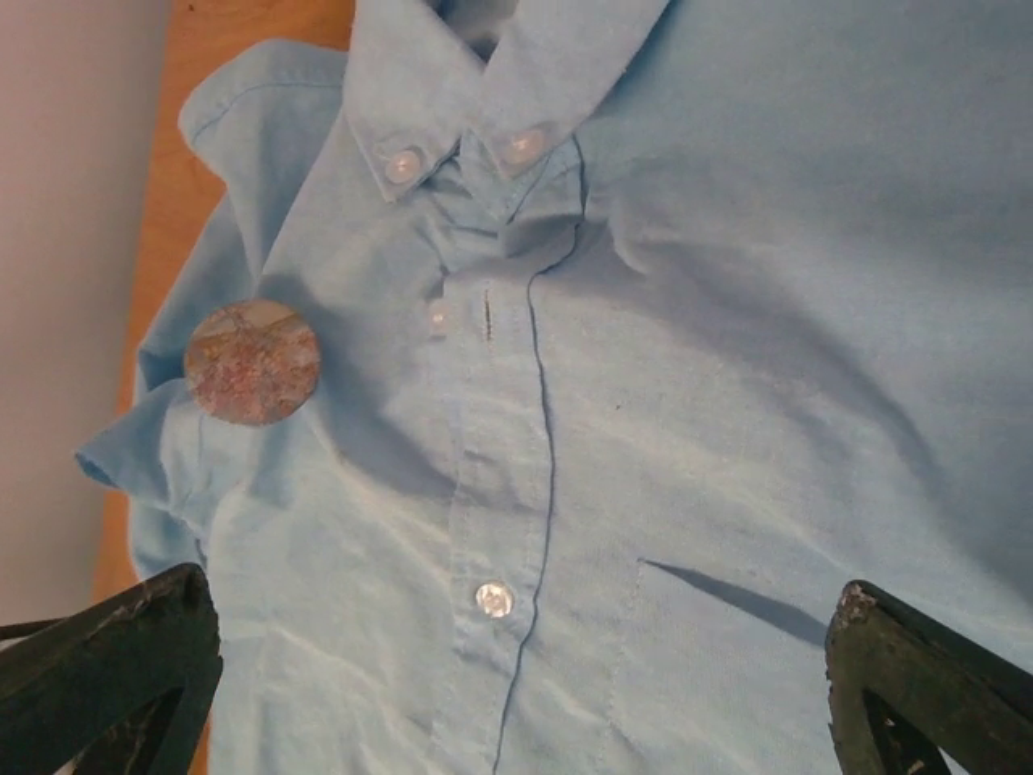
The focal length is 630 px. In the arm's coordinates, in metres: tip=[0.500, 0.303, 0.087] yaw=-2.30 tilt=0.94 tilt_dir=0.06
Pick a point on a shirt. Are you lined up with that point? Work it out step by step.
Shirt: at (725, 404)
Where the gripper would land if it went straight down: (732, 552)
Error right in the picture ≈ 0.001 m
Error up in the picture ≈ 0.033 m
Picture right, in the arm's axes = (cos(yaw), sin(yaw)) = (cos(-2.30), sin(-2.30)) = (-0.666, -0.746)
Picture up, in the arm's axes = (-sin(yaw), cos(yaw)) = (0.746, -0.666)
Move = error right * picture right + error up * picture up = 0.001 * (-0.666, -0.746) + 0.033 * (0.746, -0.666) = (0.024, -0.023) m
Target = tip + move = (0.500, 0.303) + (0.024, -0.023) = (0.524, 0.280) m
Length of the move = sqrt(0.024^2 + (-0.023)^2) = 0.033 m
Lined up (within 0.02 m)? 0.033 >= 0.02, so no
